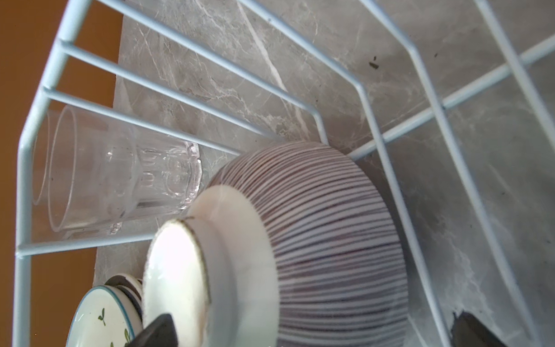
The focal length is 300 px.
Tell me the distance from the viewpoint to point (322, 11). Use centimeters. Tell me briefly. 17.6 centimeters, roughly.
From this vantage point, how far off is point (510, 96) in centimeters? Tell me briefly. Roughly 10.3 centimeters.
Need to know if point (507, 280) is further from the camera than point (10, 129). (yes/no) No
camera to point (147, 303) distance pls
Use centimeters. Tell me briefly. 10.9 centimeters.
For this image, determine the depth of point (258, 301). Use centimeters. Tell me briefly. Depth: 9.0 centimeters.
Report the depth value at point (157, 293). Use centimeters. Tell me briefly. 10.5 centimeters.
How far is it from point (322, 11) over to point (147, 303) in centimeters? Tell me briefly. Around 16.3 centimeters, point to point.
